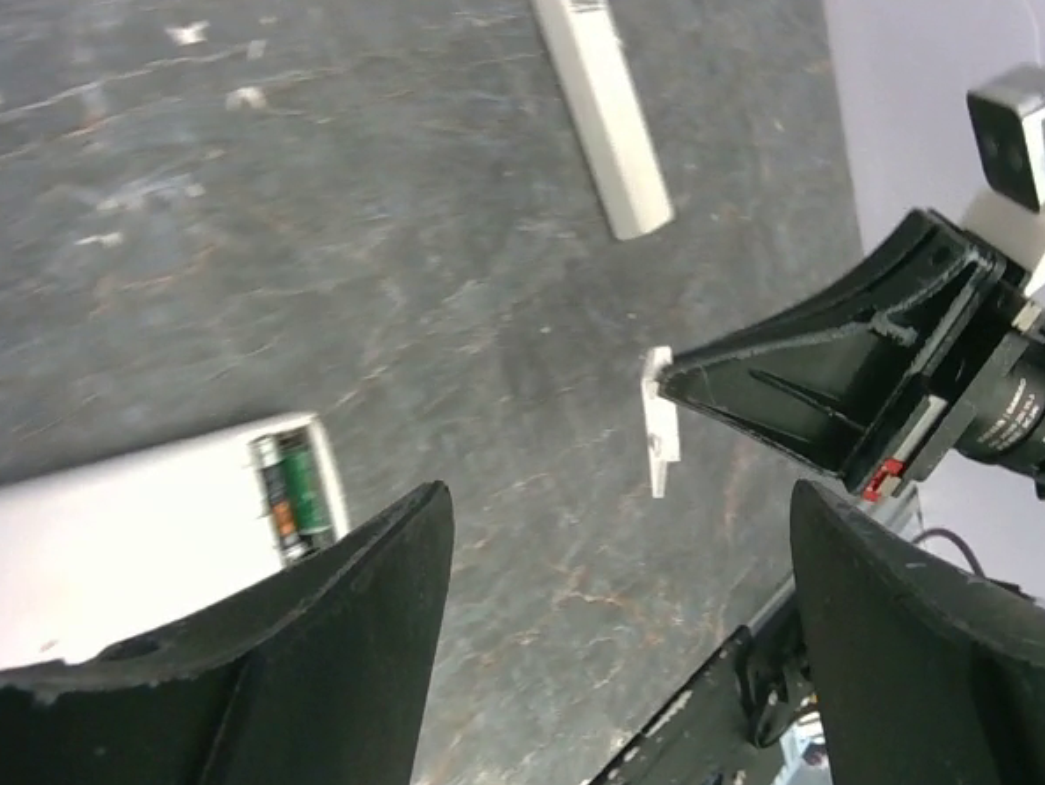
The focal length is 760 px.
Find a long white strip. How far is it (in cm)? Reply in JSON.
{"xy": [599, 64], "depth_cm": 38.6}
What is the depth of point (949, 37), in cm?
67.9
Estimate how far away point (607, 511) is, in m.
0.403
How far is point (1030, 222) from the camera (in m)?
0.261
